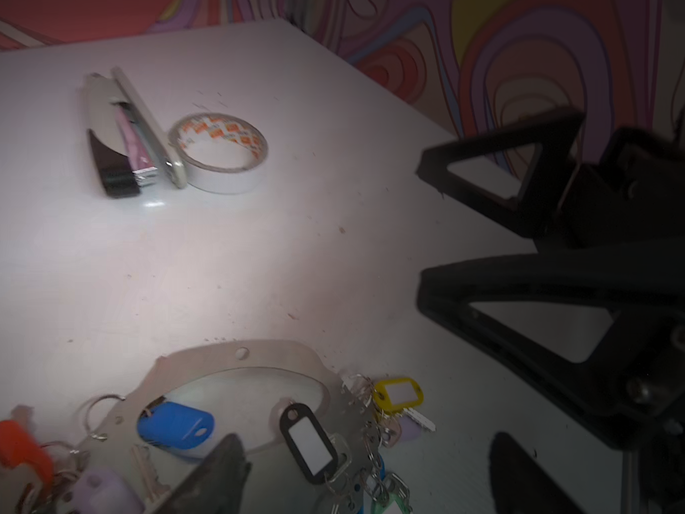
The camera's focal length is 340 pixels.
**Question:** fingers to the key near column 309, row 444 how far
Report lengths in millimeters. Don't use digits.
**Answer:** one hundred forty millimetres

